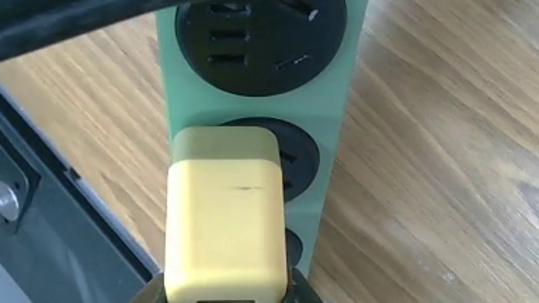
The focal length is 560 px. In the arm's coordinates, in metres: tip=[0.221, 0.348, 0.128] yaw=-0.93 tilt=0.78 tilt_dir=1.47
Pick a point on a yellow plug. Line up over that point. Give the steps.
Yellow plug: at (226, 240)
Going straight down, the gripper lands at: (301, 235)
Offset right in the picture: about 0.013 m, ignoring height (the point only appears left of the landing spot because of the viewpoint)
Offset up in the picture: about 0.023 m
Picture right, in the arm's axes = (cos(yaw), sin(yaw)) = (cos(-0.93), sin(-0.93)) = (0.598, -0.802)
Picture up, in the arm's axes = (-sin(yaw), cos(yaw)) = (0.802, 0.598)
Move = offset right * picture right + offset up * picture up = 0.013 * (0.598, -0.802) + 0.023 * (0.802, 0.598) = (0.026, 0.003) m
Goal = tip + move = (0.221, 0.348) + (0.026, 0.003) = (0.247, 0.351) m
Distance to move = sqrt(0.026^2 + 0.003^2) = 0.026 m
Already lined up (within 0.02 m)? 0.026 >= 0.02, so no
